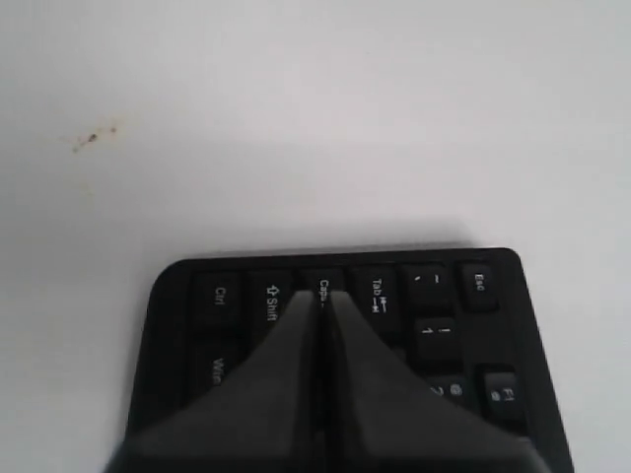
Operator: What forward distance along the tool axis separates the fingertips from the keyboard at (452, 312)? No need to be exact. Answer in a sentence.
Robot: The remaining forward travel before the fingers are even with the keyboard at (452, 312) is 50 millimeters.
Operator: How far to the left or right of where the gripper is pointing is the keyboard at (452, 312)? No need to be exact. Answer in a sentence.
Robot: The arm's lateral step to align the jaws with the keyboard at (452, 312) is 48 millimeters to the right.
